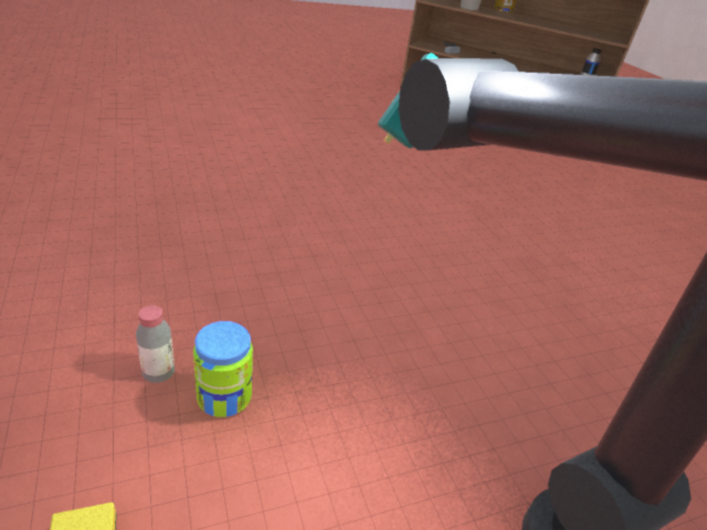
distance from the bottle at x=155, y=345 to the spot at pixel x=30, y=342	22.6 cm
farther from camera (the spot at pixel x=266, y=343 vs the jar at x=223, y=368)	the spot at pixel x=266, y=343
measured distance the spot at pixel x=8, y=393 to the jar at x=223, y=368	30.9 cm
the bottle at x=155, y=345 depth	69.3 cm
